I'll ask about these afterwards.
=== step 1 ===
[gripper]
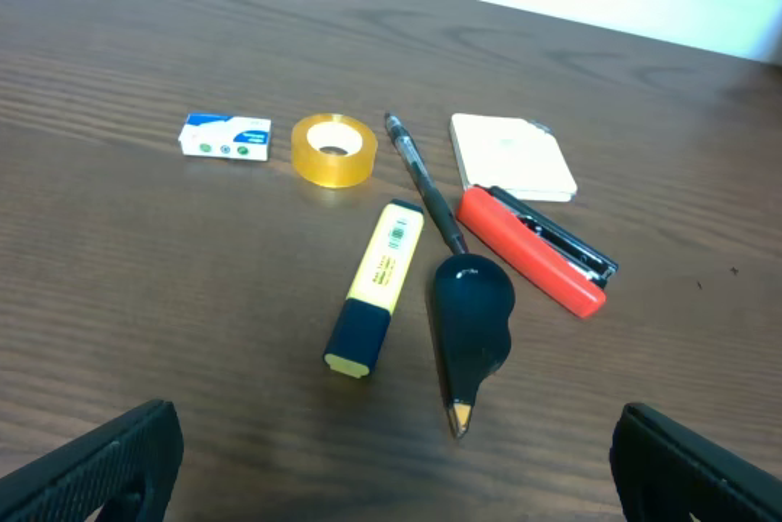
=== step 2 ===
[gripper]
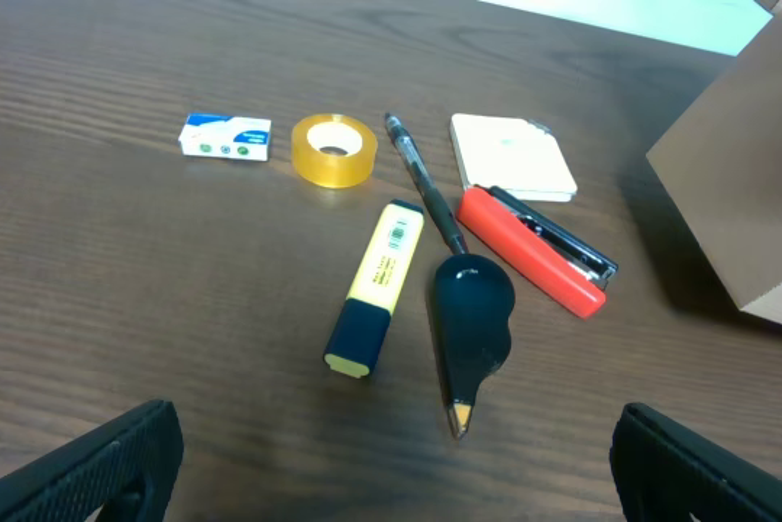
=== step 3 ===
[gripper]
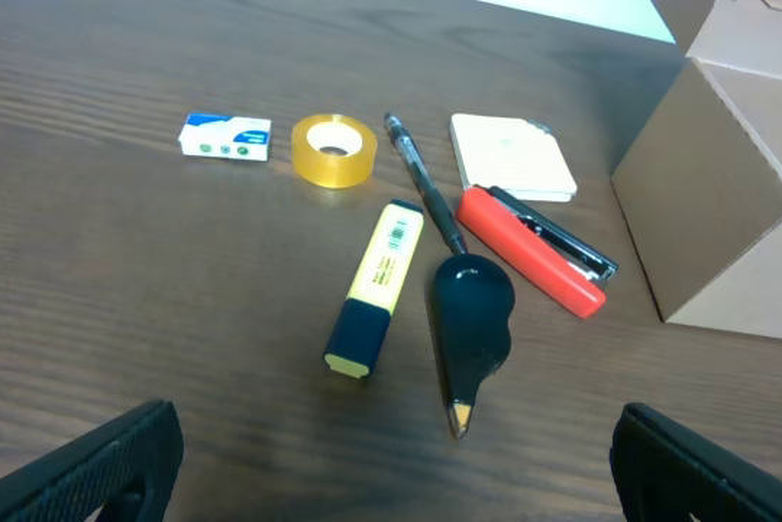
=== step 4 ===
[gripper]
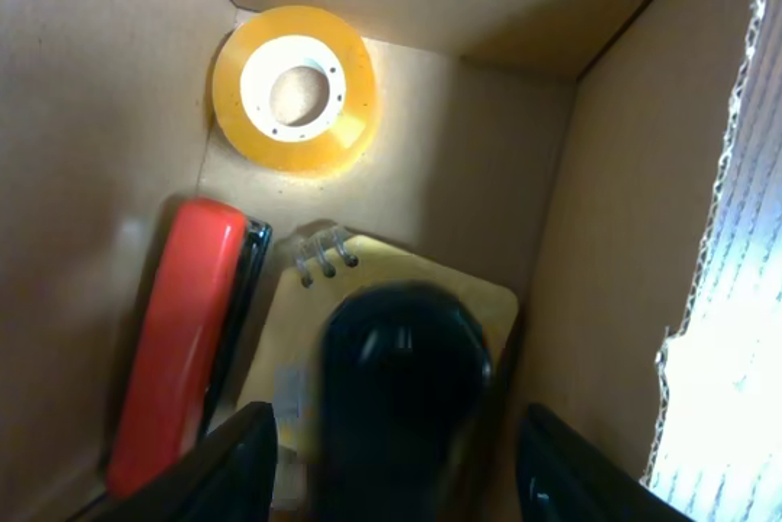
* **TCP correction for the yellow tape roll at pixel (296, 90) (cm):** left: 3.4 / up: 5.3
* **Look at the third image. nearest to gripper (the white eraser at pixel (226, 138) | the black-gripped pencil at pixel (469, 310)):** black-gripped pencil
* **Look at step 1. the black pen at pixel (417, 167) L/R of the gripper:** right
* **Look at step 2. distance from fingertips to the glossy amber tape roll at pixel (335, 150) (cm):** 24.7
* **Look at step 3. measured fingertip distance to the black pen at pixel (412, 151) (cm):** 25.4
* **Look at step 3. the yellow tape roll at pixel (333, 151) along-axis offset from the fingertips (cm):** 24.2
